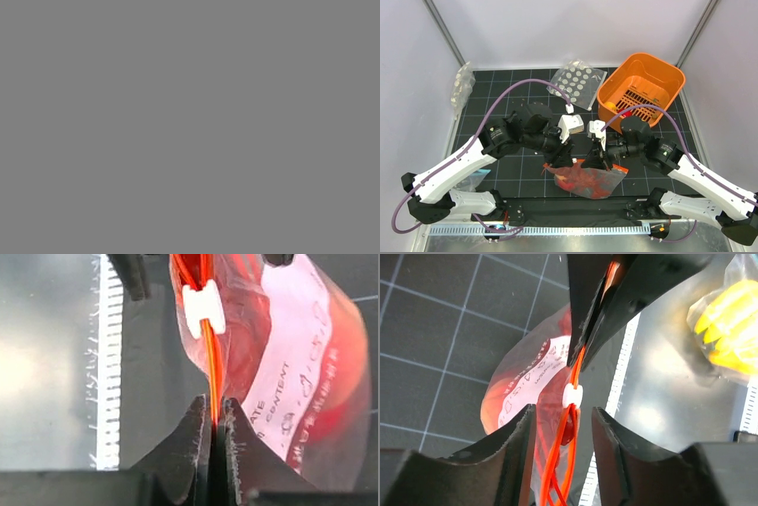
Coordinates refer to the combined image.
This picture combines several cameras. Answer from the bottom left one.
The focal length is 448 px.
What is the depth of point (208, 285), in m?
0.13
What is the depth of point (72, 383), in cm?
45.2
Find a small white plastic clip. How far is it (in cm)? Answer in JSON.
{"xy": [203, 309], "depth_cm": 12.7}
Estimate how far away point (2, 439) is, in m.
0.45
